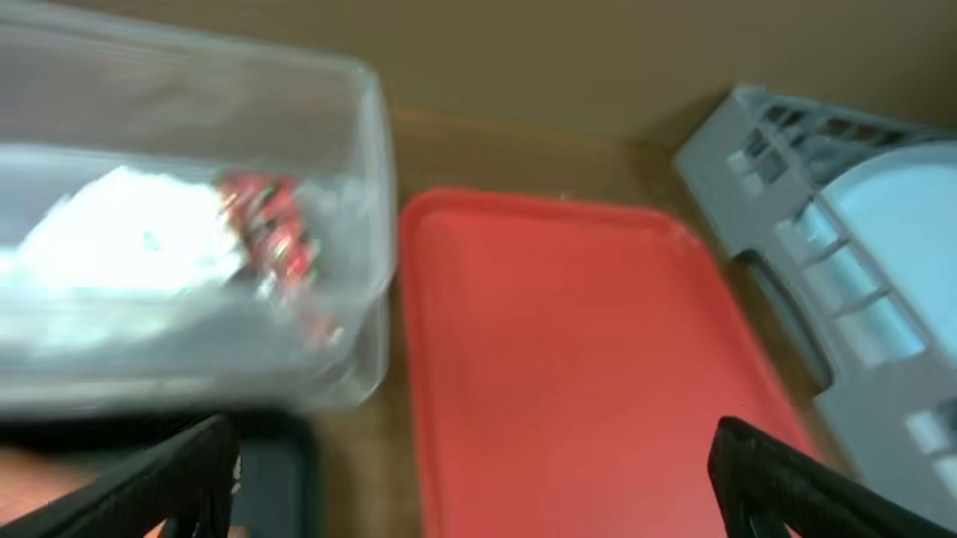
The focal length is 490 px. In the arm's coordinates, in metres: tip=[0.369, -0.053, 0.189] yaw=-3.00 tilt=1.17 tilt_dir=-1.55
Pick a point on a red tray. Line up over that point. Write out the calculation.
Red tray: pixel (586, 357)
Where the gripper would land: below the image
Gap right in the image: about 0.142 m
Gap up in the image: about 0.150 m
Image right, in the arm's axes = (cos(yaw), sin(yaw)) = (cos(-3.00), sin(-3.00)) = (-0.990, -0.141)
Image up, in the arm's axes = (-sin(yaw), cos(yaw)) = (0.141, -0.990)
Move = gap right * image right + gap up * image up = 0.142 * (-0.990, -0.141) + 0.150 * (0.141, -0.990) = (-0.119, -0.169) m
New position = tip + move = (0.369, -0.053) + (-0.119, -0.169) = (0.250, -0.222) m
Length of the move = sqrt((-0.119)^2 + (-0.169)^2) = 0.207 m
Lined up before the move (within 0.02 m)? 0.207 >= 0.02, so no
